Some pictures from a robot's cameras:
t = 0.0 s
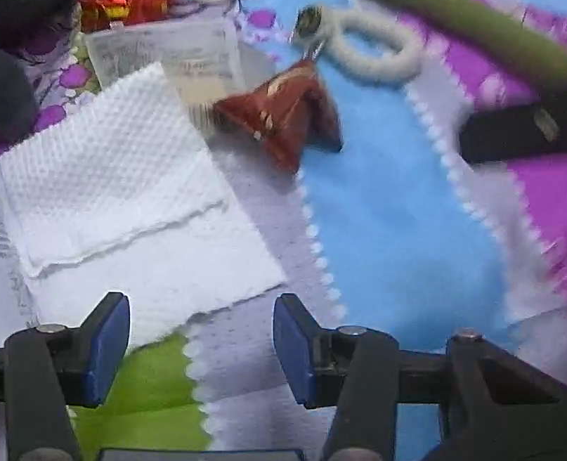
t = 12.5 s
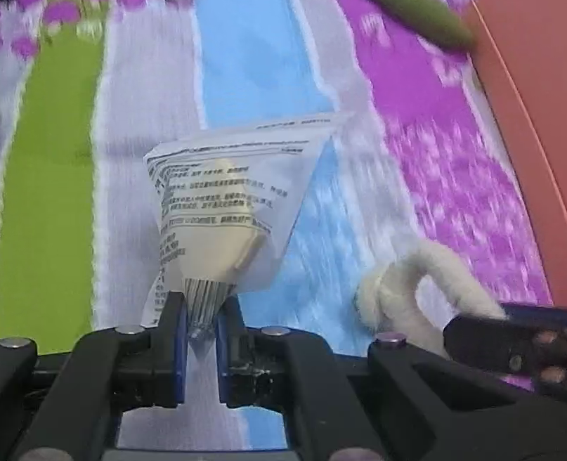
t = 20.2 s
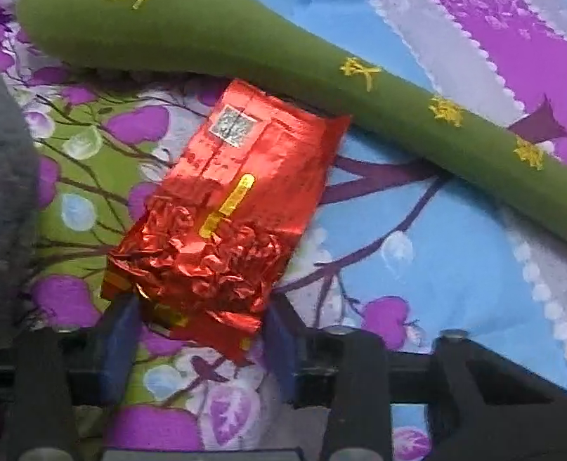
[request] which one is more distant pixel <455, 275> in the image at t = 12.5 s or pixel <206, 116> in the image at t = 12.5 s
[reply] Pixel <206, 116> in the image at t = 12.5 s
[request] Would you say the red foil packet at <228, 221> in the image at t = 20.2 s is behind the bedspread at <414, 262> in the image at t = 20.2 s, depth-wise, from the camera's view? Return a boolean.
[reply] False
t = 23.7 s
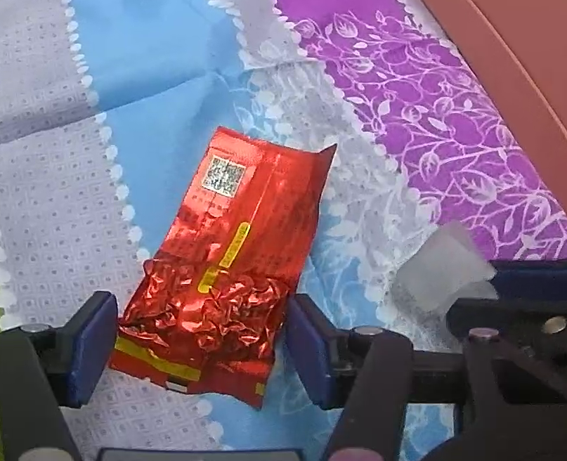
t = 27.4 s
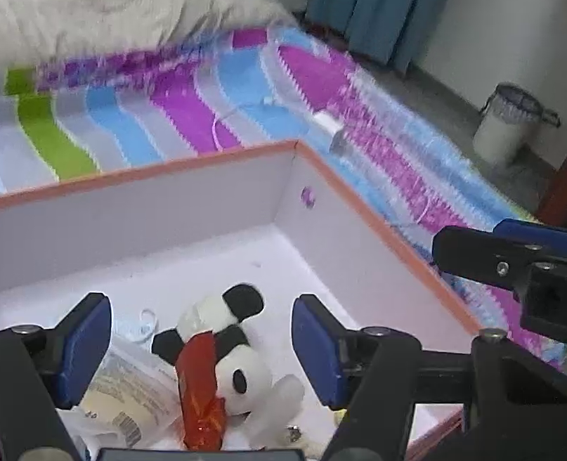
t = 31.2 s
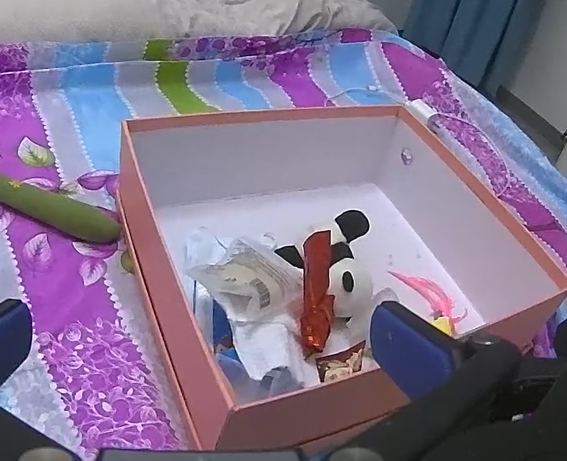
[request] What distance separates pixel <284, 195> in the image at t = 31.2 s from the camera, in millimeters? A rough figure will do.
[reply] 624 mm
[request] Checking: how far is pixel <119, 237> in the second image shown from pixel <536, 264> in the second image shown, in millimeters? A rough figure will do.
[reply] 219 mm
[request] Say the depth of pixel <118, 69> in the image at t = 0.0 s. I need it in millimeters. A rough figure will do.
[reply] 248 mm
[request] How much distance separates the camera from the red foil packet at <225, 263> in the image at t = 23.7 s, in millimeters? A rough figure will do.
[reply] 164 mm
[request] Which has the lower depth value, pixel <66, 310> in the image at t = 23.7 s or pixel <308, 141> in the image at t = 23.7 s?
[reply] Pixel <66, 310> in the image at t = 23.7 s
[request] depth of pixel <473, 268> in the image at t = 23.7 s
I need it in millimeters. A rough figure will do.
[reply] 175 mm
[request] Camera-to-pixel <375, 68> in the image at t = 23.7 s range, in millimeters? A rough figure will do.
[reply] 261 mm
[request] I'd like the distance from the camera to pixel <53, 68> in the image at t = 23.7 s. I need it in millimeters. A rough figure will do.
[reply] 218 mm
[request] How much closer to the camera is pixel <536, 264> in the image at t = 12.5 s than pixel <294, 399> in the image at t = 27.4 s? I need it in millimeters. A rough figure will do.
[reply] 157 mm
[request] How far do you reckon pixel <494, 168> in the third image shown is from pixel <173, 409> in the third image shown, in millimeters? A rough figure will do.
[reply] 144 mm
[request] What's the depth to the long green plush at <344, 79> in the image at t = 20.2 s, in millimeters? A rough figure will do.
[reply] 204 mm
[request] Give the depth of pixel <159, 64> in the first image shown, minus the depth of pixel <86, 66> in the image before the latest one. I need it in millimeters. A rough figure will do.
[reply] -442 mm
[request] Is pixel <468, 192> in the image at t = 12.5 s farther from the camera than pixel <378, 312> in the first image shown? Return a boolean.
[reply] True
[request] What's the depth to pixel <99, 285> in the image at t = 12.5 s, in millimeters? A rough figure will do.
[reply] 214 mm
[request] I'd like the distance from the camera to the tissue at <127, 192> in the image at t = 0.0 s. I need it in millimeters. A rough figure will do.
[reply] 217 mm
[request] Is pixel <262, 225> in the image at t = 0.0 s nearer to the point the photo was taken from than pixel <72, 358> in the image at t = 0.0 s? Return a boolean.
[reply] False
